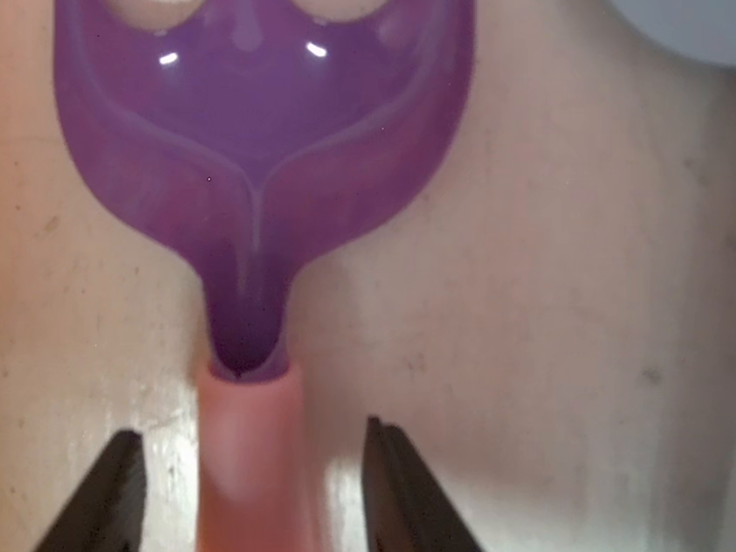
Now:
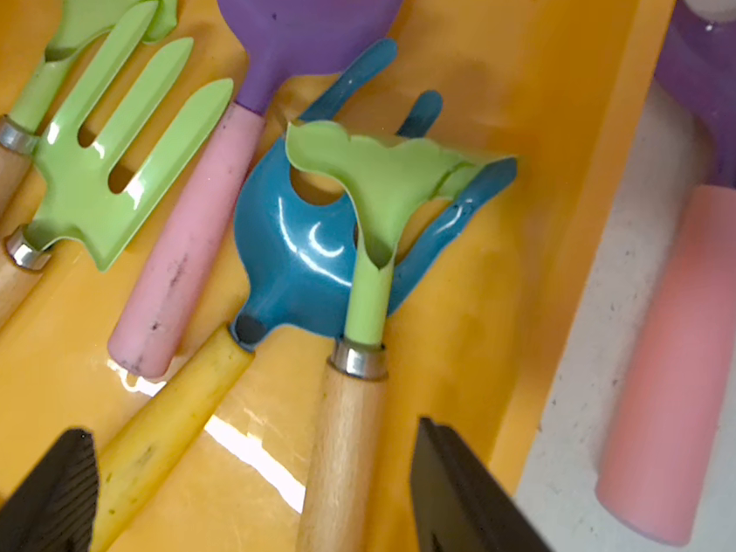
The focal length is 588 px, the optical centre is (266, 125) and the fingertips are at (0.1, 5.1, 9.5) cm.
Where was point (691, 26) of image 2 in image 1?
[128, 58]
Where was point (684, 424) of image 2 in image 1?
out of view
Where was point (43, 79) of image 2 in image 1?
out of view
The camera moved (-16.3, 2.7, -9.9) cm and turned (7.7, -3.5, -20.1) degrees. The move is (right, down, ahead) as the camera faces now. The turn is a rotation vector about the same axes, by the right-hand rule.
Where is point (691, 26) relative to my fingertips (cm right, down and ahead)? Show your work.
In image 1: (128, 58)
Lens distortion: small
Without the rotation = (128, 58) rotated by (-7.7, 3.5, 20.1) degrees = (183, 100)
Shift in x = 183 - 691 = -508 px
Pixels from centre = 183 - 266 = -83 px
Depth = (focal length * move right - pixels from centre * move ahead) / shift = (588 * (-16.3) - (-83) * (-9.9)) / (-508) = (-9584.4 - 821.7) / (-508) = -10406.1 / (-508) = 20.5 cm
Right of the camera ~ 14.9 cm
Down from the camera ~ -3.2 cm
From the fingertips = (right, down, depth) - fingertips = (14.9, -3.2, 20.5) - (0.1, 5.1, 9.5) = (14.8, -8.3, 11.0) cm
Is that point where the fingertips would close? no
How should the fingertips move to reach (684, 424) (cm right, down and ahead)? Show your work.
In image 1: out of view, so can't triangulate
Depth ~ 18.0 cm
Right of the camera ~ 12.9 cm
Down from the camera ~ 8.5 cm
From the fingertips = (right, down, depth) - fingertips = (12.9, 8.5, 18.0) - (0.1, 5.1, 9.5) = (12.8, 3.4, 8.5) cm
Is that point where the fingertips would close? no
